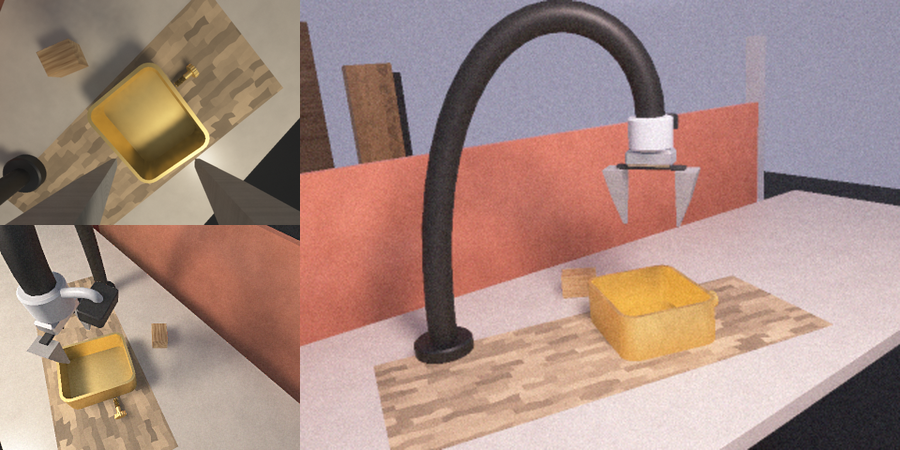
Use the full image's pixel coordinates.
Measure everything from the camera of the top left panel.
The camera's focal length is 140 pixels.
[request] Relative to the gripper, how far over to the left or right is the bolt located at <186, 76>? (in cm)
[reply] 6.4 cm right
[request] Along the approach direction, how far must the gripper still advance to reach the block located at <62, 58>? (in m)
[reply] ~0.138 m
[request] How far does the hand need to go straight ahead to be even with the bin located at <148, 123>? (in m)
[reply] ~0.171 m
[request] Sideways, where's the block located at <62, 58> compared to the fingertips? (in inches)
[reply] 6.4 in left
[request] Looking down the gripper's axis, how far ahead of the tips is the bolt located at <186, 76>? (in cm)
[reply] ~15.2 cm
